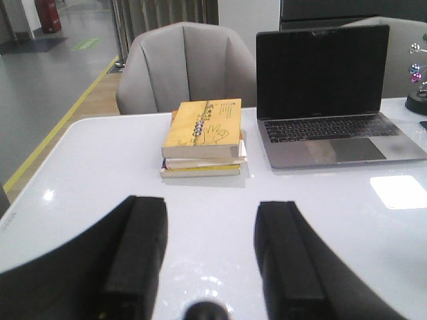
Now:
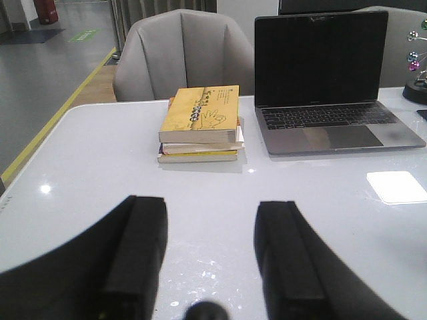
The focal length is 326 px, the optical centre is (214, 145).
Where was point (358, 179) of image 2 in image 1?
[362, 192]
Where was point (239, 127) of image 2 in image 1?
[241, 141]
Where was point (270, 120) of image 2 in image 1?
[273, 133]
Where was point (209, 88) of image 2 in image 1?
[211, 101]
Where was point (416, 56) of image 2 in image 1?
[418, 68]
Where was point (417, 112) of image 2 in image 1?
[419, 123]
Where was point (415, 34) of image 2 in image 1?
[416, 46]
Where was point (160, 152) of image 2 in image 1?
[163, 166]
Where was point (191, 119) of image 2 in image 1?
[194, 134]
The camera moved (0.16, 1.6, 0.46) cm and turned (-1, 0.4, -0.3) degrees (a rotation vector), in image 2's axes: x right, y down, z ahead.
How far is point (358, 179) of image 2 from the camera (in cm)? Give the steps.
Match in image 1: (362, 192)
Lens distortion: small
Corrected for the turn = (362, 192) rotated by (1, -0.4, 0.3) degrees = (359, 187)
Disparity in y = 187 − 179 = 8 px, too small to triangulate
Depth ≈ 56.2 cm
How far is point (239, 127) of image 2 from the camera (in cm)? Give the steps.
Match in image 1: (241, 141)
Lens distortion: small
Corrected for the turn = (241, 141) rotated by (1, -0.4, 0.3) degrees = (239, 135)
Disparity in y = 135 − 127 = 8 px, too small to triangulate
Depth ≈ 66.2 cm
